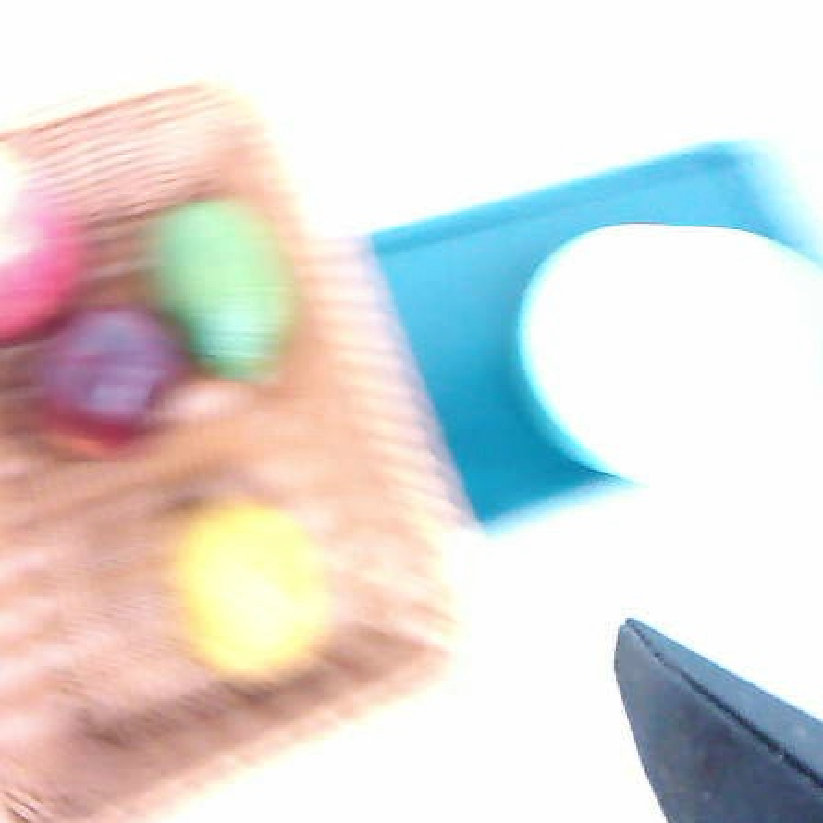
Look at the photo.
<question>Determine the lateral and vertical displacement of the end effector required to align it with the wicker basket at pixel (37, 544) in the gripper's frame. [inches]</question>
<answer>4.6 inches left / 3.8 inches down</answer>
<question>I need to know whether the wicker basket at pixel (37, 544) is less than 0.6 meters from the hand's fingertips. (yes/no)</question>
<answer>yes</answer>
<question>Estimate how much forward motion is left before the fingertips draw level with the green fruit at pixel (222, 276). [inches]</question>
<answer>9.6 inches</answer>
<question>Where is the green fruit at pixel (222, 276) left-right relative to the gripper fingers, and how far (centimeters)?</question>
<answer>3.6 centimeters left</answer>
